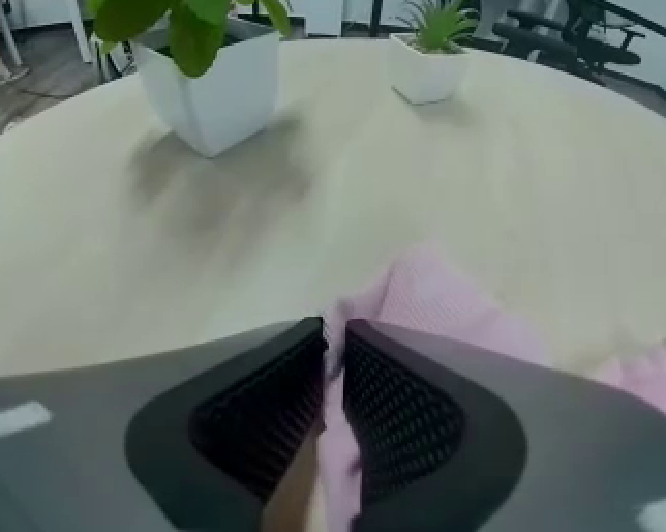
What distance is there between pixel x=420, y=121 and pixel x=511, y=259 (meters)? 0.124 m
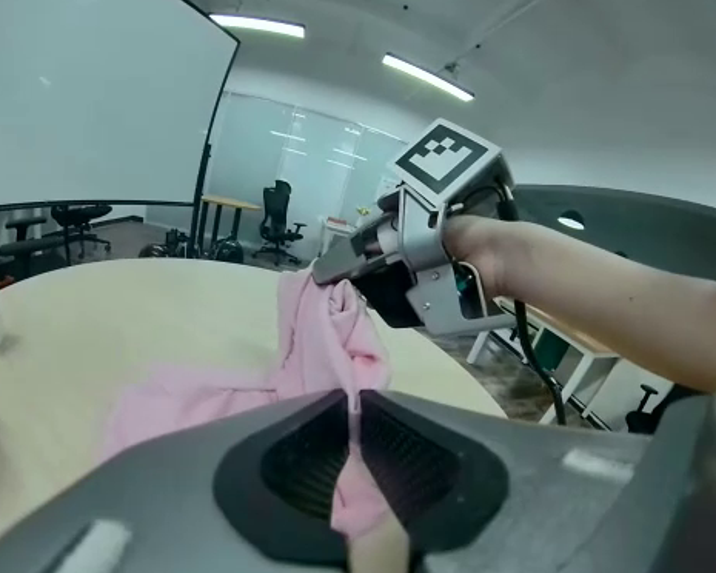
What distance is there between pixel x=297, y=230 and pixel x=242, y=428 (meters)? 3.304 m
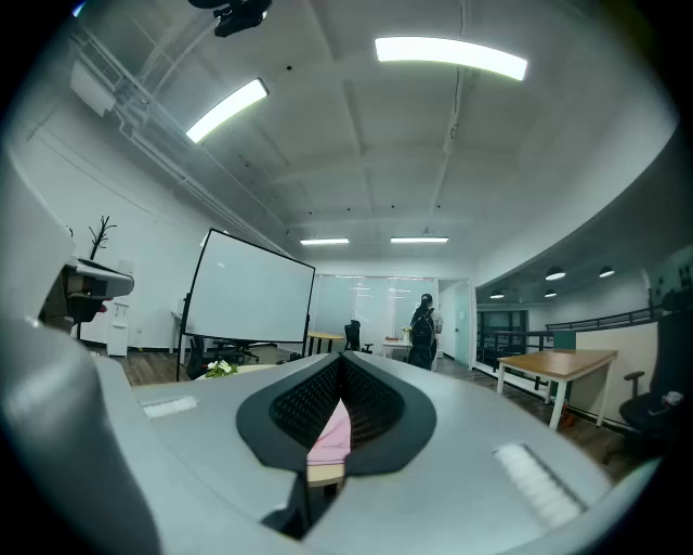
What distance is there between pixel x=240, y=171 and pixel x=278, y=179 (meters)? 0.891 m
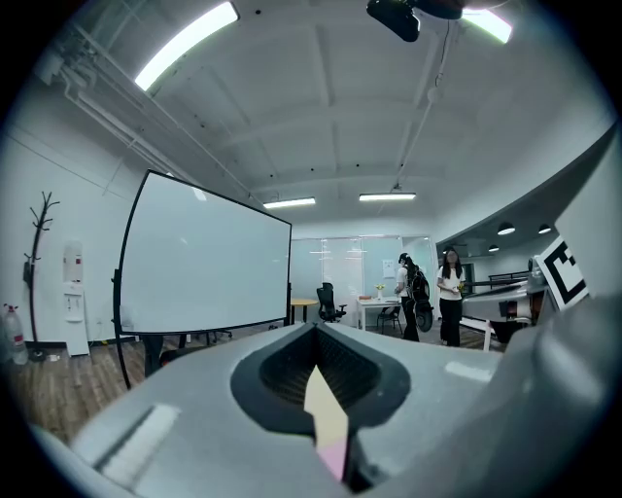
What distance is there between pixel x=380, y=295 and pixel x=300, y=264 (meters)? 2.145 m
